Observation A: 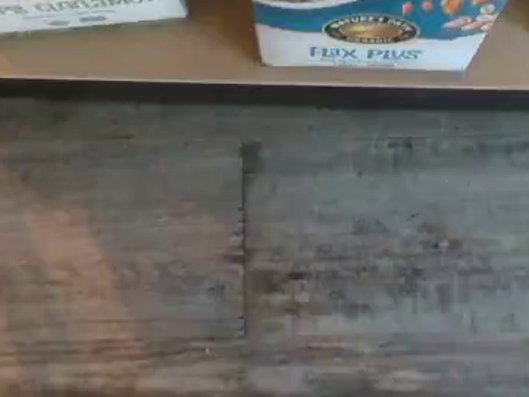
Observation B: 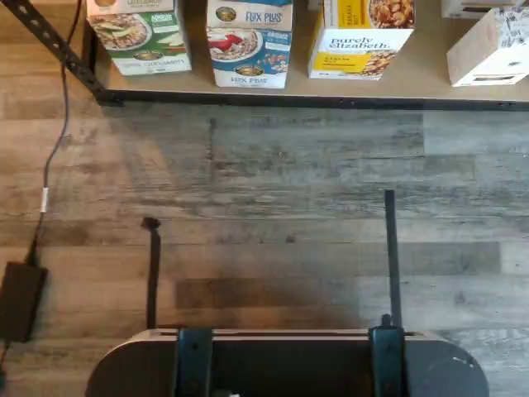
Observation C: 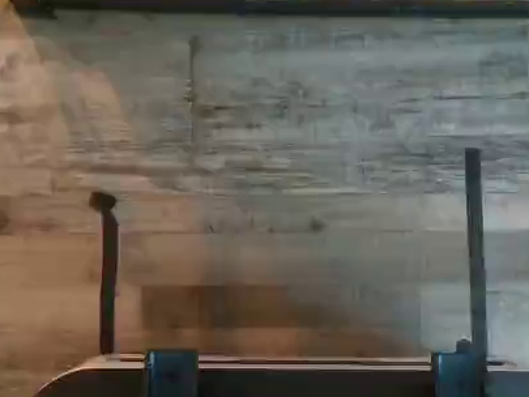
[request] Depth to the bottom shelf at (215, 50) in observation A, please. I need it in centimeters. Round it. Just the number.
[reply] 54
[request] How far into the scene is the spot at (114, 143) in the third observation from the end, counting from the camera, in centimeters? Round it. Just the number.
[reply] 62
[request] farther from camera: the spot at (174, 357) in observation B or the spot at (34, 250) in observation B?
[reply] spot at (34, 250) in observation B
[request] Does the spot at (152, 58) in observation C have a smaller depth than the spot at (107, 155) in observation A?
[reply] no
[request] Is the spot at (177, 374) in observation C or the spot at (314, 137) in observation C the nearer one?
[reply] spot at (177, 374) in observation C
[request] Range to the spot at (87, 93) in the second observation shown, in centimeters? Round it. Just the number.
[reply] 99
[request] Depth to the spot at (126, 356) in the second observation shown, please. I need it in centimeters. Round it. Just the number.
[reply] 59
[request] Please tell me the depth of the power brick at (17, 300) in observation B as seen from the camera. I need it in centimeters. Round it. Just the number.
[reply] 92
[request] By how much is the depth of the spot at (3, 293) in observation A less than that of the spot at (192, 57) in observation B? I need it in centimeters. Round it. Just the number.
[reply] 30
